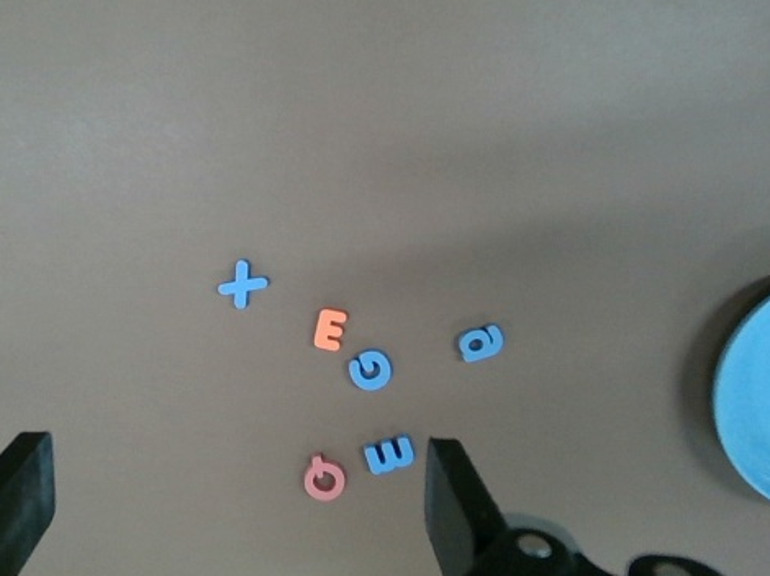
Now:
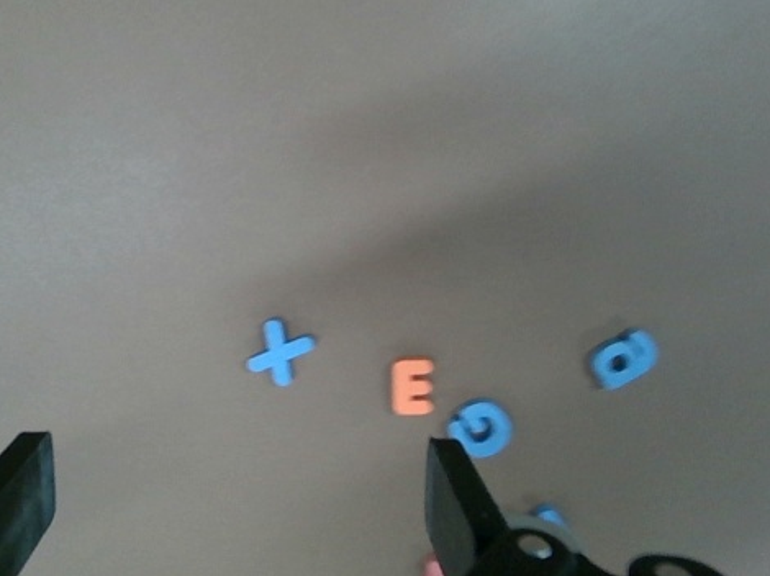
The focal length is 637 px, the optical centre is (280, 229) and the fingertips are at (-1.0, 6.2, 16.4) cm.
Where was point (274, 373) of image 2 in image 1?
[236, 298]
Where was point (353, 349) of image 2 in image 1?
[294, 293]
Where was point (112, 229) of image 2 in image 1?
[143, 171]
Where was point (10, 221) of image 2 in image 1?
[72, 148]
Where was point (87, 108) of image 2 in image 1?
[145, 81]
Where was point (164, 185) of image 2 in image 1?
[188, 147]
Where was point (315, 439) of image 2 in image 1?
[254, 352]
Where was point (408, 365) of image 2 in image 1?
[331, 313]
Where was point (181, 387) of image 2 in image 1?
[167, 294]
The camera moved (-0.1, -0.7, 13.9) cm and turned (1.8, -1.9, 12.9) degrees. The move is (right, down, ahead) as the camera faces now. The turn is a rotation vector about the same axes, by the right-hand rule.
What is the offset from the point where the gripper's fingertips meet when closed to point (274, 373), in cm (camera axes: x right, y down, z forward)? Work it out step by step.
Same point in image 1: (236, 298)
Lens distortion: small
Corrected for the turn = (236, 298) rotated by (-1.8, 1.9, -12.9) degrees = (276, 324)
Shift in y = 324 - 373 = -49 px
Pixels from centre = 324 - 229 = 95 px
Depth = (focal length · move down - pixels from centre · move ahead) / shift = (637 · (-0.7) - 95 · 13.9) / (-49) = (-445.9 - 1320.5) / (-49) = -1766.4 / (-49) = 36.0 cm
Right of the camera = (x - centre x) · depth / focal length = (274 - 280) · 36.0 / 637 = -0.3 cm
Down from the camera = (y - centre y) · depth / focal length = (373 - 229) · 36.0 / 637 = 8.1 cm
Offset = (right, down, depth) - fingertips = (-0.3, 8.1, 36.0) - (-1.0, 6.2, 16.4) = (0.7, 1.9, 19.6) cm
Would closing now pinch that exact spot? no
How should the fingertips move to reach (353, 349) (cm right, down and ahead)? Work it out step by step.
Same point in image 1: (294, 293)
Lens distortion: small
Corrected for the turn = (294, 293) rotated by (-1.8, 1.9, -12.9) degrees = (331, 306)
Shift in y = 306 - 349 = -43 px
Pixels from centre = 306 - 229 = 77 px
Depth = (focal length · move down - pixels from centre · move ahead) / shift = (637 · (-0.7) - 77 · 13.9) / (-43) = (-445.9 - 1070.3) / (-43) = -1516.2 / (-43) = 35.3 cm
Right of the camera = (x - centre x) · depth / focal length = (353 - 280) · 35.3 / 637 = 4.0 cm
Down from the camera = (y - centre y) · depth / focal length = (349 - 229) · 35.3 / 637 = 6.6 cm
Offset = (right, down, depth) - fingertips = (4.0, 6.6, 35.3) - (-1.0, 6.2, 16.4) = (5.0, 0.4, 18.9) cm
Would closing now pinch that exact spot? no
